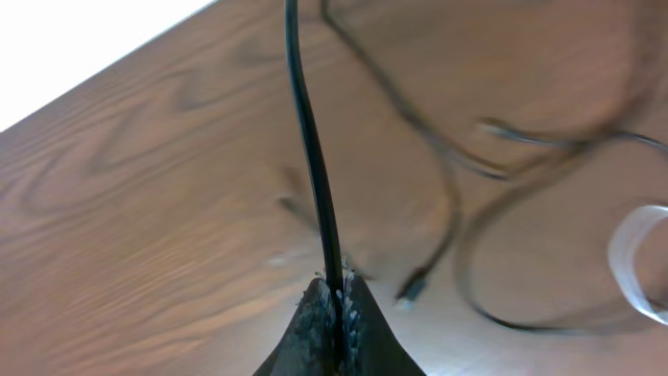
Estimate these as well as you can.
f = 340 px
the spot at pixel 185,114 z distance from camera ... 40 cm
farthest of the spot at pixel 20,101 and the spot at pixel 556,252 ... the spot at pixel 20,101
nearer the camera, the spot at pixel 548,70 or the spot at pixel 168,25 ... the spot at pixel 548,70
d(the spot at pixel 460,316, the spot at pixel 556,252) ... 12 cm
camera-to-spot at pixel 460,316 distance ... 35 cm
